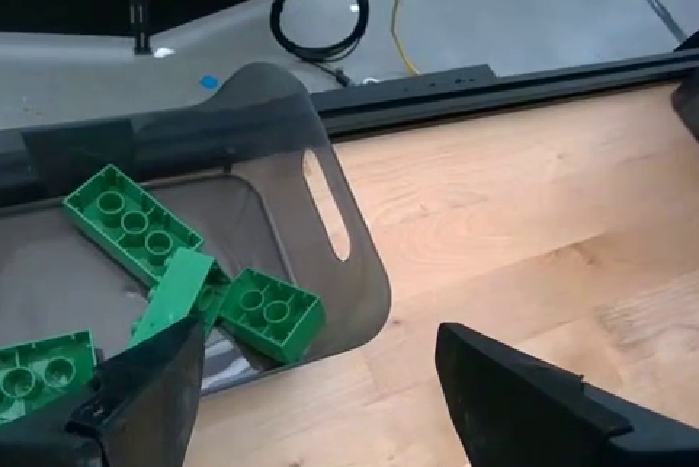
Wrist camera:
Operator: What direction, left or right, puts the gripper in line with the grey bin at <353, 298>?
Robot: right
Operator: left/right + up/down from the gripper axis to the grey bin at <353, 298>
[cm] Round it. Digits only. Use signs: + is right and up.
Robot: [2, -3]
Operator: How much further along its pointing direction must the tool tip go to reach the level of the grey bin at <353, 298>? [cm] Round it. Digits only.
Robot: 10
